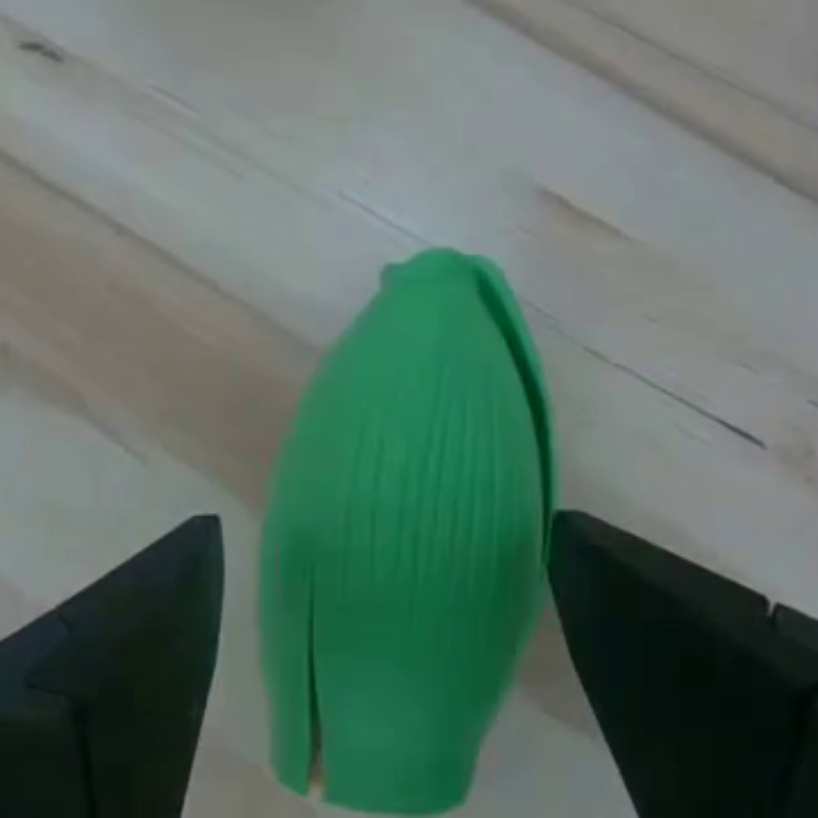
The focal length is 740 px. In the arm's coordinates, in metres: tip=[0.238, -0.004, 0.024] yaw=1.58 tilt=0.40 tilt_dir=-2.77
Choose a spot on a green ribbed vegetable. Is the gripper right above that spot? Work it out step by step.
Green ribbed vegetable: at (403, 548)
Going straight down, the gripper lands at: (391, 538)
Offset right in the image ≈ 0.002 m
Offset up in the image ≈ -0.001 m
Image right, in the arm's axes = (cos(yaw), sin(yaw)) = (cos(1.58), sin(1.58)) = (-0.009, 1.000)
Image up, in the arm's axes = (-sin(yaw), cos(yaw)) = (-1.000, -0.009)
Move = offset right * image right + offset up * image up = 0.002 * (-0.009, 1.000) + (-0.001) * (-1.000, -0.009) = (0.001, 0.002) m
New position = tip + move = (0.238, -0.004) + (0.001, 0.002) = (0.239, -0.002) m
Length of the move = sqrt(0.001^2 + 0.002^2) = 0.002 m
Lined up (within 0.02 m)? 0.002 < 0.02, so yes
